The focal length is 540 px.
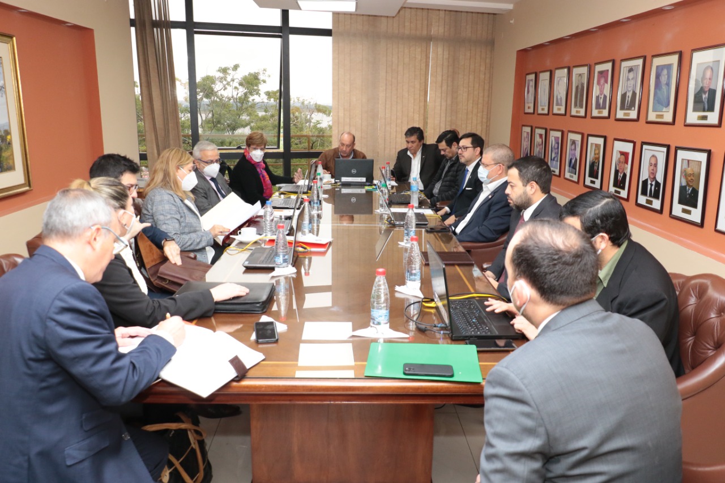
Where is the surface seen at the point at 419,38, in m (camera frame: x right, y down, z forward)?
(0.83, -2.95, 7.78)

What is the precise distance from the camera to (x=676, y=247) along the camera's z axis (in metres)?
4.05

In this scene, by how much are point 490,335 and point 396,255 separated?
1313 mm

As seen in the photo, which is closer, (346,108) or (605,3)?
(605,3)

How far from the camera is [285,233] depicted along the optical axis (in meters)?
3.42

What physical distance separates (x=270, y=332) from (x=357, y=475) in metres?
0.76

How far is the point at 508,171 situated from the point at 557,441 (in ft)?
8.03

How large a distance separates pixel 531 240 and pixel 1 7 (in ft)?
15.2

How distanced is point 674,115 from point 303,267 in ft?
10.2

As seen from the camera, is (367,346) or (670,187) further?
(670,187)

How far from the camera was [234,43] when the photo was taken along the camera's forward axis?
7508mm

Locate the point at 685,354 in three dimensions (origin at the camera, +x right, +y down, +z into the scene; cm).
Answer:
(134, 47, 222)

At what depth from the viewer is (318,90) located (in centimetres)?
787

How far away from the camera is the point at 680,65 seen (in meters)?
3.99

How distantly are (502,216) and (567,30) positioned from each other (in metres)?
2.67

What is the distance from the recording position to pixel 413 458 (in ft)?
7.38

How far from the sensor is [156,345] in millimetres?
1718

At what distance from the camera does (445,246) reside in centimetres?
358

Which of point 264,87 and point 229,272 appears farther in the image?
point 264,87

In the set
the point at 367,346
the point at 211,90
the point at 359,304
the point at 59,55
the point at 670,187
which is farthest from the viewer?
the point at 211,90

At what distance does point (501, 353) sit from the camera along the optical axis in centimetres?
193

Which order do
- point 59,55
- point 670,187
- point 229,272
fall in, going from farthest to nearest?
point 59,55, point 670,187, point 229,272

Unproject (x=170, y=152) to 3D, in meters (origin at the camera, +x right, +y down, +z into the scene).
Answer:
(-1.32, -0.61, 3.68)
